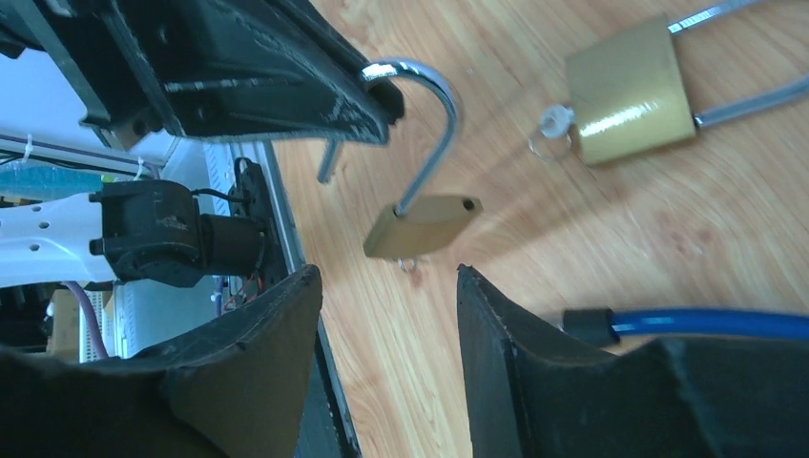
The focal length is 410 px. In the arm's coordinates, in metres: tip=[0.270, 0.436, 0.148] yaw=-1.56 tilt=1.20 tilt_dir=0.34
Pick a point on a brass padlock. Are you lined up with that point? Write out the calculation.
Brass padlock: pixel (631, 114)
Going straight down, the gripper lands at: (531, 288)
Gap right in the picture ≈ 0.067 m
Gap up in the picture ≈ 0.083 m
Picture right, in the arm's axes = (cos(yaw), sin(yaw)) = (cos(-1.56), sin(-1.56)) = (0.011, -1.000)
Picture up, in the arm's axes = (-sin(yaw), cos(yaw)) = (1.000, 0.011)
Move = gap right × picture right + gap up × picture up = 0.067 × (0.011, -1.000) + 0.083 × (1.000, 0.011) = (0.084, -0.066) m
Target = tip + move = (0.270, 0.436) + (0.084, -0.066) = (0.354, 0.370) m
Distance to move = √(0.084² + (-0.066)²) = 0.107 m
Lined up (within 0.02 m)? 0.107 ≥ 0.02, so no
